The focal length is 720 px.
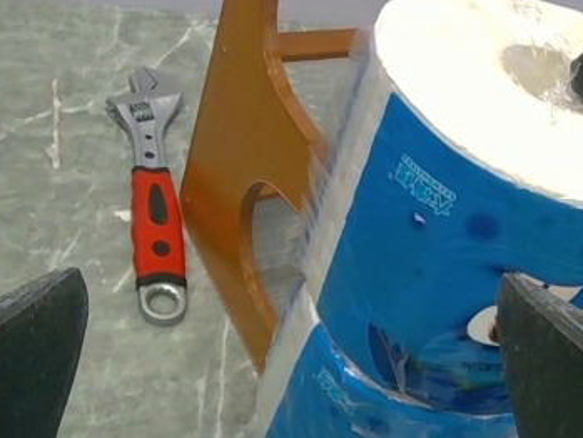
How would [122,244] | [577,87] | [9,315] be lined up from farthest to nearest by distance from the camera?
1. [122,244]
2. [577,87]
3. [9,315]

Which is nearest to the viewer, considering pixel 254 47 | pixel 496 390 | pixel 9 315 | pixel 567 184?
pixel 9 315

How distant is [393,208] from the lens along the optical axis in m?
0.208

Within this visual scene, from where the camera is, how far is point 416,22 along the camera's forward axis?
0.218 metres

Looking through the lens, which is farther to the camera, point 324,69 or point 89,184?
point 89,184

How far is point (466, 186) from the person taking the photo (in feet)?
0.615

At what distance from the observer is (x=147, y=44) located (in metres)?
0.678

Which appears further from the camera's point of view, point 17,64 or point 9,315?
point 17,64

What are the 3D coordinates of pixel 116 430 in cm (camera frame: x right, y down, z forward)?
(-10.2, 12.3, 42.8)

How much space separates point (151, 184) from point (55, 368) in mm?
417

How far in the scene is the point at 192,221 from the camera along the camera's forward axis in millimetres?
529

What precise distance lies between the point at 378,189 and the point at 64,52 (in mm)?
502

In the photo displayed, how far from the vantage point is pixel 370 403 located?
9.98 inches

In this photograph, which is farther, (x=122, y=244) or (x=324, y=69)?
(x=122, y=244)

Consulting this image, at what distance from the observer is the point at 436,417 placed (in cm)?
24.8

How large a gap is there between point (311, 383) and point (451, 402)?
5.8 cm

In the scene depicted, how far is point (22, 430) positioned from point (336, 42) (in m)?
0.389

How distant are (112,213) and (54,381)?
1.349 ft

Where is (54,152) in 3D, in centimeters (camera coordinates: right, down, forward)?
(-18.1, -5.1, 55.8)

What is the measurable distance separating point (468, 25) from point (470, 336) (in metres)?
0.095

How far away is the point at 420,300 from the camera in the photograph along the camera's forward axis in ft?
0.706

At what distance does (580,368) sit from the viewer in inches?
4.10

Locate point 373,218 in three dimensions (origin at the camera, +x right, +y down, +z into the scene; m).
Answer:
(0.025, 0.000, 0.217)
